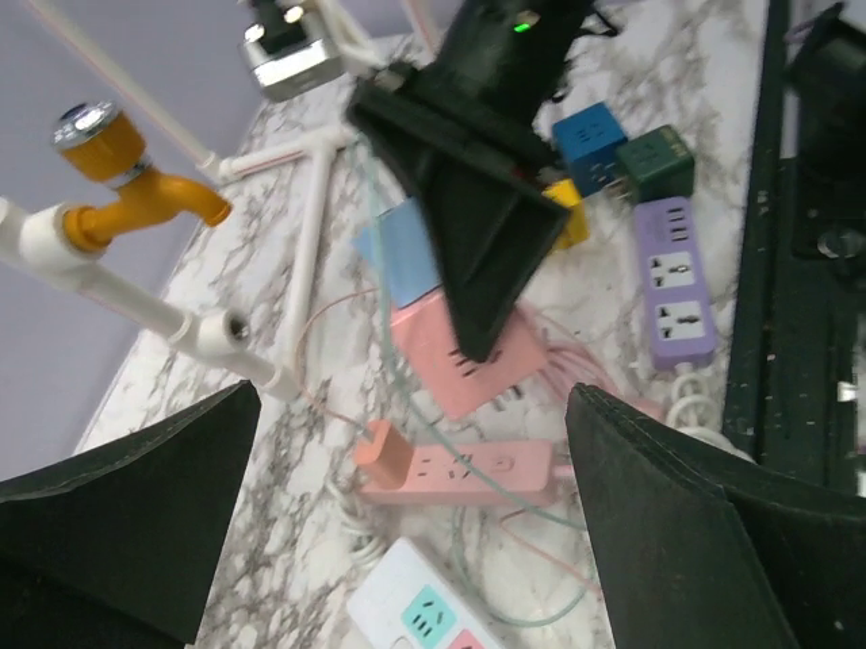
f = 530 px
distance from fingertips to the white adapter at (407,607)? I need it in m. 0.328
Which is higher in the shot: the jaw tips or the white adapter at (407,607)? the jaw tips
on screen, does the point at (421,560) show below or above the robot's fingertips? below
